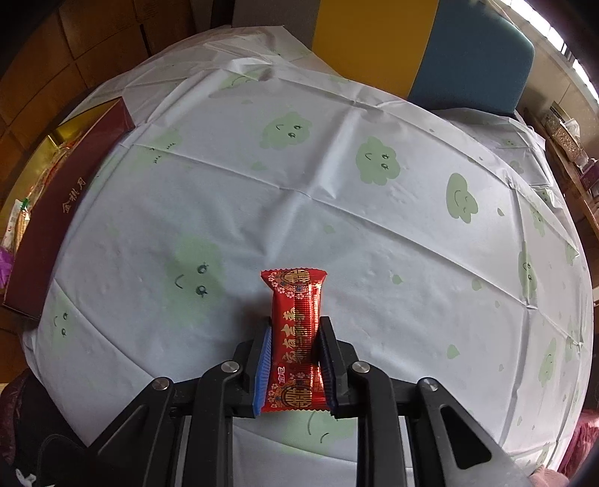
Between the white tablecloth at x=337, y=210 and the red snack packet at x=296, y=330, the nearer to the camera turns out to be the red snack packet.
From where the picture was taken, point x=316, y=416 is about 11.6 cm away.
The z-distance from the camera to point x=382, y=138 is 20.6 cm.
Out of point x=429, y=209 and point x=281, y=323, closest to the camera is point x=281, y=323.
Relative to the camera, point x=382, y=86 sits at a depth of 57.6 cm.
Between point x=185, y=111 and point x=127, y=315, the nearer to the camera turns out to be point x=127, y=315.
